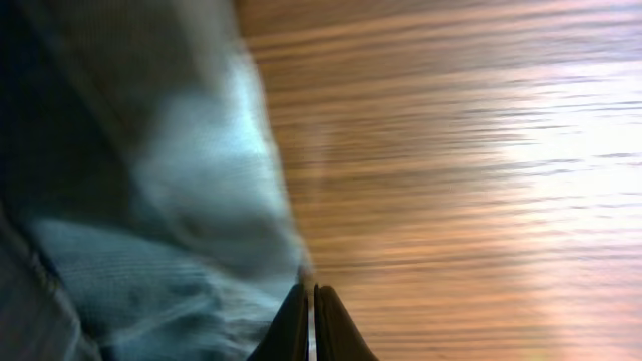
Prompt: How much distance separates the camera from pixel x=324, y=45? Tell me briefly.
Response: That's 7.0 centimetres.

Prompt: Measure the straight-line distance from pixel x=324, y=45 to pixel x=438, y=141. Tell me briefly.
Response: 3.6 centimetres or so.

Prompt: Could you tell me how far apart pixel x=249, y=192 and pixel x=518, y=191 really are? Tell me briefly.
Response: approx 7.2 centimetres

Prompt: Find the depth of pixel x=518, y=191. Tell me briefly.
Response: 8.7 centimetres, roughly.

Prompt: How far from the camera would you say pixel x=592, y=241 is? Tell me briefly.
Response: Depth: 9.5 centimetres.

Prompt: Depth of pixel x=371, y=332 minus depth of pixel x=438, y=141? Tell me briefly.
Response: Pixel x=371, y=332 sits 5.3 centimetres further back.

